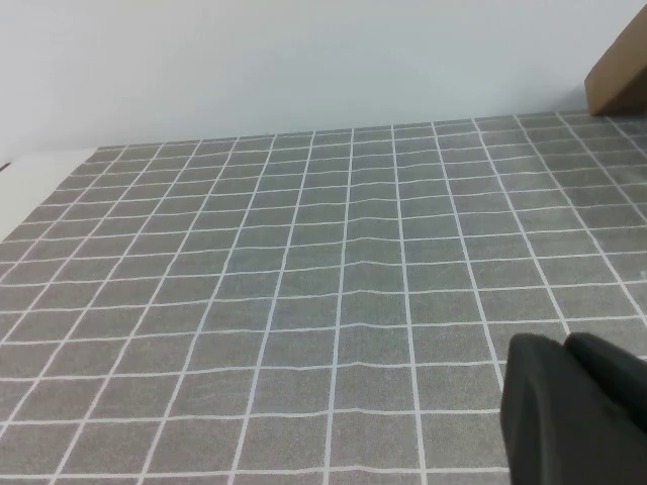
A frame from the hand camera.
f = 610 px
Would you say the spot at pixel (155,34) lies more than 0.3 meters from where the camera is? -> Yes.
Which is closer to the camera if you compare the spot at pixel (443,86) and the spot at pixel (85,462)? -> The spot at pixel (85,462), by the look of it.
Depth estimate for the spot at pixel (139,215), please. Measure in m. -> The camera is 0.597 meters from the spot at pixel (139,215).
